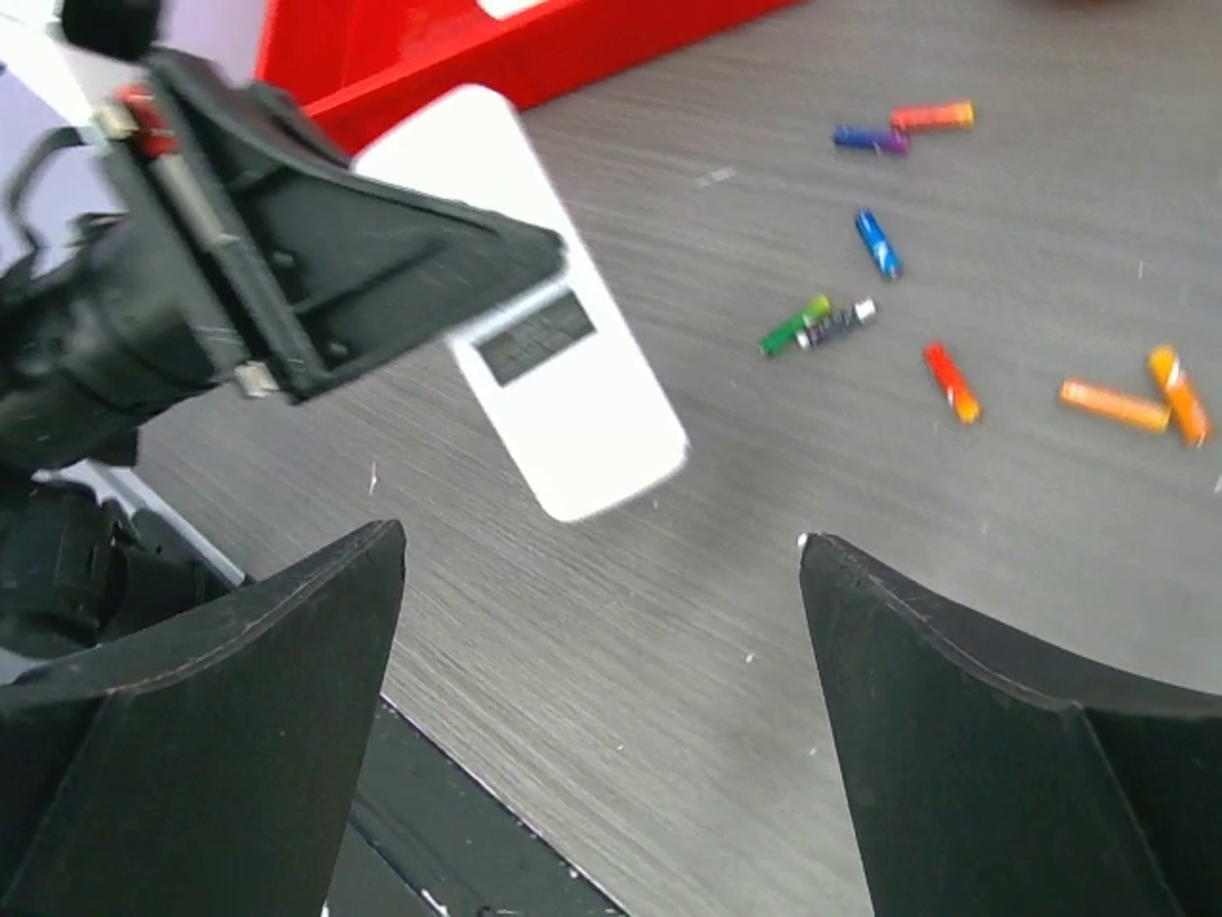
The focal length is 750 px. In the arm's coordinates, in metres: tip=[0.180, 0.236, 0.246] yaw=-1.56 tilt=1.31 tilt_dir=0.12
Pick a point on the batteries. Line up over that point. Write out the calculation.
Batteries: pixel (949, 381)
Where the gripper would land: (803, 682)
Error right in the image ≈ 0.083 m
Error up in the image ≈ 0.132 m
Image right, in the arm's axes = (cos(yaw), sin(yaw)) = (cos(-1.56), sin(-1.56)) = (0.011, -1.000)
Image up, in the arm's axes = (-sin(yaw), cos(yaw)) = (1.000, 0.011)
Move = error right × image right + error up × image up = 0.083 × (0.011, -1.000) + 0.132 × (1.000, 0.011) = (0.133, -0.082) m
New position = tip + move = (0.180, 0.236) + (0.133, -0.082) = (0.313, 0.154) m
Length of the move = √(0.133² + (-0.082)²) = 0.156 m
Already lined up (within 0.02 m)? 0.156 ≥ 0.02, so no
